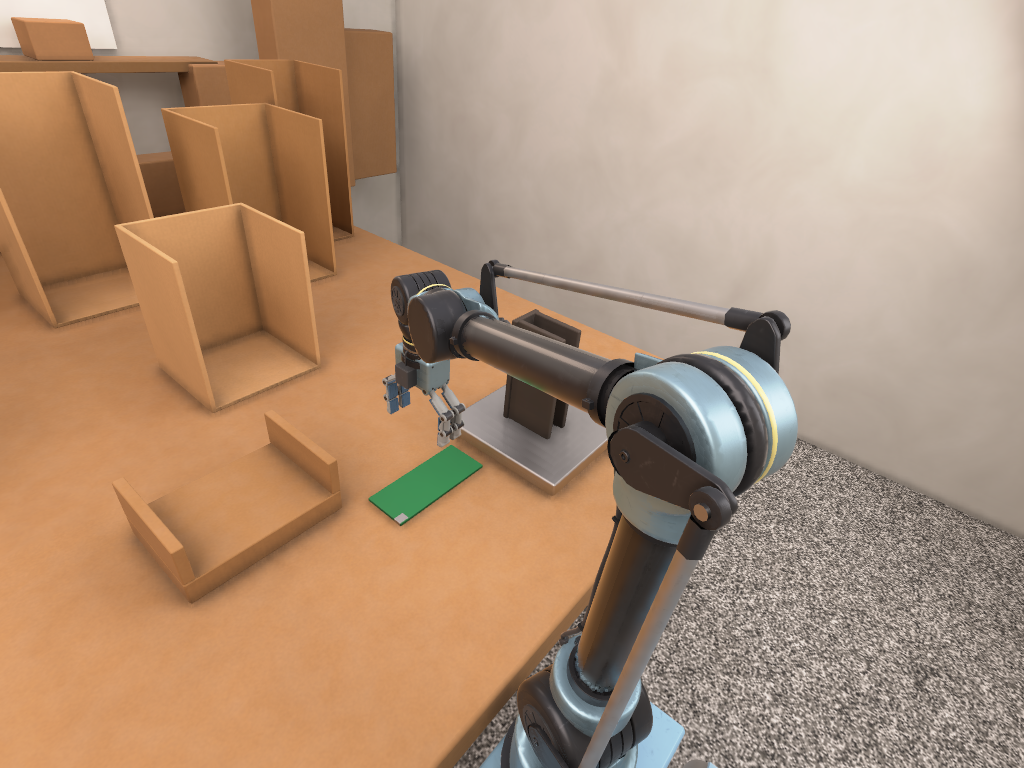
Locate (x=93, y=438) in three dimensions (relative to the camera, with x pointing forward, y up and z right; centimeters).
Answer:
(122.0, -12.0, -91.8)

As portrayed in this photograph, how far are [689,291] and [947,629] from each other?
1639 millimetres

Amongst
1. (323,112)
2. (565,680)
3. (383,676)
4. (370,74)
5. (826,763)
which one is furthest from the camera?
(370,74)

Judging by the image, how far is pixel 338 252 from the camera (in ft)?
7.216

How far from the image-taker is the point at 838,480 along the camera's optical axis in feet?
7.931

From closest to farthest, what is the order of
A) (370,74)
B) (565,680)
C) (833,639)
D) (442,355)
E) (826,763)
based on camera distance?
(565,680) < (442,355) < (826,763) < (833,639) < (370,74)

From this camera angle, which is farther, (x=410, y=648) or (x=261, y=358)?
(x=261, y=358)

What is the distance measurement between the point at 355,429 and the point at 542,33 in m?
2.307

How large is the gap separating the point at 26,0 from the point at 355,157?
4.448 ft

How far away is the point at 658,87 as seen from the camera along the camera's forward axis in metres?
2.431

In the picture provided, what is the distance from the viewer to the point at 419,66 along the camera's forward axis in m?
3.231

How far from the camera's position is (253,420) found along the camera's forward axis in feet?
4.314

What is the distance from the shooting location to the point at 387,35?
9.360 feet

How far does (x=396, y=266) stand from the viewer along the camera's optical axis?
2.134m

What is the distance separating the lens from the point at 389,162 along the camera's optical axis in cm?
318.7

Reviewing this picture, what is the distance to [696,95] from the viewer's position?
234.6 centimetres

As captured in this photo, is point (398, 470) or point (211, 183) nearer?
point (398, 470)

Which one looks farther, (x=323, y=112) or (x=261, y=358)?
(x=323, y=112)

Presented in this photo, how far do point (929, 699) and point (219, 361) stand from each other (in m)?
2.246

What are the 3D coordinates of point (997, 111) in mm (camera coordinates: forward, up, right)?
(1794, 880, 1567)

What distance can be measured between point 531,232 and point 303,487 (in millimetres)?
2411

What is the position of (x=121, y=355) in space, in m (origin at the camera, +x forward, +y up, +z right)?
(1.490, 0.076, -1.047)

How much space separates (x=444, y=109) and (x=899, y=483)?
3.025m
